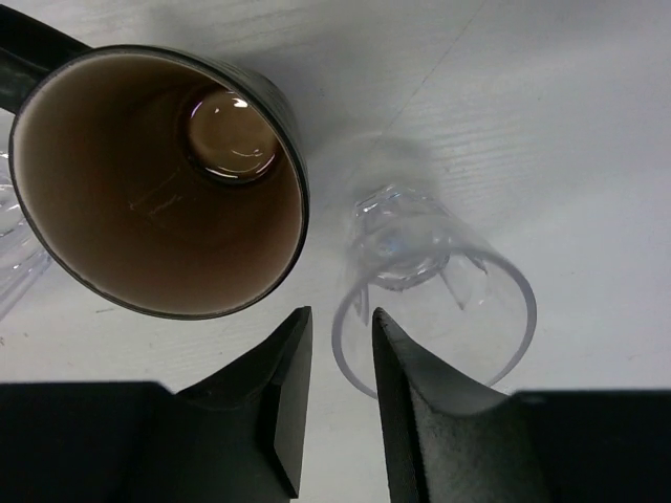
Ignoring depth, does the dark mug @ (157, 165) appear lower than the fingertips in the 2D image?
No
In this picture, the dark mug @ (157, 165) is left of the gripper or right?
Left
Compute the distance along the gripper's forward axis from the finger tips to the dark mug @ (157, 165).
3.2cm
